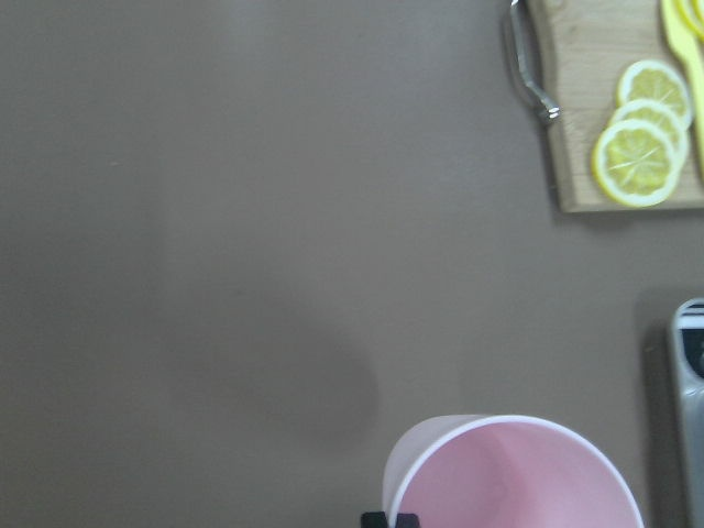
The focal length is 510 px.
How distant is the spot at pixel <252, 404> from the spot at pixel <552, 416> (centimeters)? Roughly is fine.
roughly 18 cm
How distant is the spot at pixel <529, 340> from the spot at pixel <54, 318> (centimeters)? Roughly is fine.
roughly 27 cm
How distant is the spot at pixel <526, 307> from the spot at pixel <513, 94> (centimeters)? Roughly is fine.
roughly 15 cm
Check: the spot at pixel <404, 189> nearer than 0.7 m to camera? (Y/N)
Y
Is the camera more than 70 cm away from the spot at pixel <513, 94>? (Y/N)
N
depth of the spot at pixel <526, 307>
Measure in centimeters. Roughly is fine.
roughly 32 cm
